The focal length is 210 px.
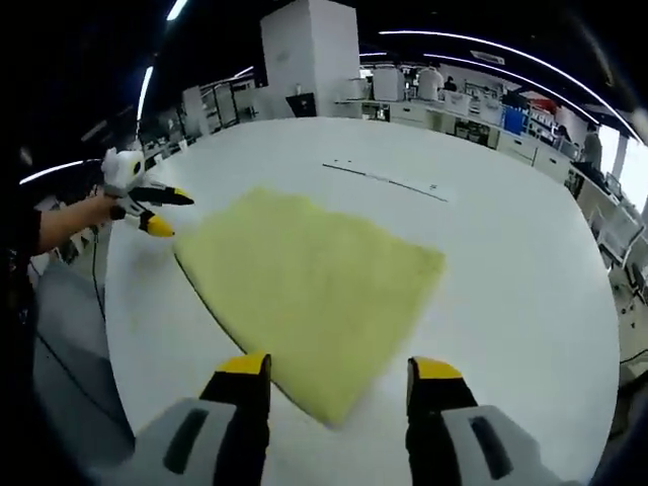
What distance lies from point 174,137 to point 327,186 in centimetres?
605.0

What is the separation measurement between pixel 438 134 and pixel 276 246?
2.715 ft

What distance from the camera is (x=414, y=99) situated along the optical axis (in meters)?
1.963

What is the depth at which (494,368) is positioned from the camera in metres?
0.140

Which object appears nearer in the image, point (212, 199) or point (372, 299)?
point (372, 299)

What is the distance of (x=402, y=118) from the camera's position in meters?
1.797

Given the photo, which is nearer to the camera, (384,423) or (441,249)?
(384,423)

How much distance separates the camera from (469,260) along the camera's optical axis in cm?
23.4

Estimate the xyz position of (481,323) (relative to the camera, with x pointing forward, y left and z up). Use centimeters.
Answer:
(17.5, -15.0, -6.7)

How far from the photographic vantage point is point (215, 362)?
0.546 feet

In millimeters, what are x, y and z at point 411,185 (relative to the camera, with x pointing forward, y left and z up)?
(373, -145, 138)

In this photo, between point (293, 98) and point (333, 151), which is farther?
point (293, 98)

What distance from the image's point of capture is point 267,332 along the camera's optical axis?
0.622 feet

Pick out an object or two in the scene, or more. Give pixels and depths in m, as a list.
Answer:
- garment (309, 284): 0.226 m

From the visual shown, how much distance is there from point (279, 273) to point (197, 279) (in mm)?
120

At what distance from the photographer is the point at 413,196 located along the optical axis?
0.343 m

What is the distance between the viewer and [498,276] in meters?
0.212

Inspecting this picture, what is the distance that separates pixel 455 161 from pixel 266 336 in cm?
59.6
